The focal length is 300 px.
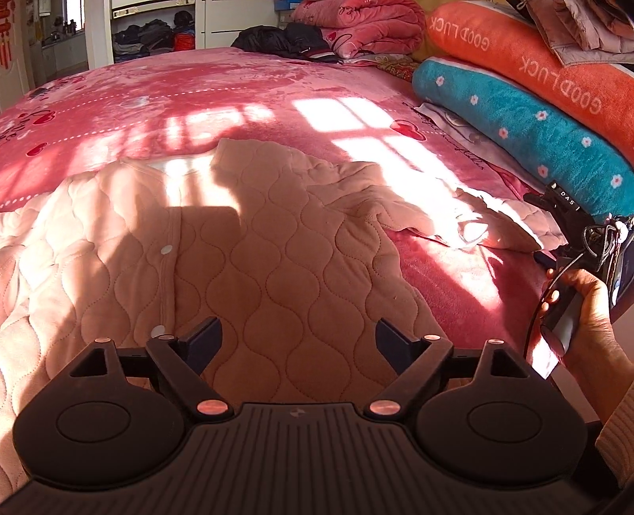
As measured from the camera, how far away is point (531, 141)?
0.416 metres

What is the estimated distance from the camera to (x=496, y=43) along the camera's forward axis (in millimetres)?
404

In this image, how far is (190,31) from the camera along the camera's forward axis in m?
1.799

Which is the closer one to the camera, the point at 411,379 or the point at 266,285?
the point at 411,379

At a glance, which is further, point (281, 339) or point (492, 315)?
point (492, 315)

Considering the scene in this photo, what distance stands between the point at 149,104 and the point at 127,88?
22.2cm

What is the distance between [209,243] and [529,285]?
0.347 meters

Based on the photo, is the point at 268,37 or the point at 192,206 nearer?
the point at 192,206

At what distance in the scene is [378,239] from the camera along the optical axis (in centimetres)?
27.3

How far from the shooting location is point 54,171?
319mm

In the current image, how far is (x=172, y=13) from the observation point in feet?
5.605

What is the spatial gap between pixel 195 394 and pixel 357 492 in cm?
4.6

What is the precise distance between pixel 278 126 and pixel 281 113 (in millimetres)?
64

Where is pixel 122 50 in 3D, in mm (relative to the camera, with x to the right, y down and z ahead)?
(-1439, -1614, 1634)

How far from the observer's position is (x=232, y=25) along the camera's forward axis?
1.830m

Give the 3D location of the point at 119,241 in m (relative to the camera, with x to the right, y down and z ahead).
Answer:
(-0.161, -0.007, 0.227)

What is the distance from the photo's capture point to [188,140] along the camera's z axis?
394mm

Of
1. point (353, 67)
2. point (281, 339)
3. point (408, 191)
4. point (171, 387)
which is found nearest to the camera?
point (171, 387)

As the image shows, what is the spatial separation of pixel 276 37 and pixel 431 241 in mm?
1178

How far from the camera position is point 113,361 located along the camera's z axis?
7.0cm

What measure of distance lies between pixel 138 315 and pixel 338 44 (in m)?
1.194

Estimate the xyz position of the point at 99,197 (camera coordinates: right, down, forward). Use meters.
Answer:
(-0.192, -0.050, 0.231)

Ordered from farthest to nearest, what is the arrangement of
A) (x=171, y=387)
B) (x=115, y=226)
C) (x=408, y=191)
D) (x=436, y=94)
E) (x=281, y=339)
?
1. (x=436, y=94)
2. (x=408, y=191)
3. (x=115, y=226)
4. (x=281, y=339)
5. (x=171, y=387)
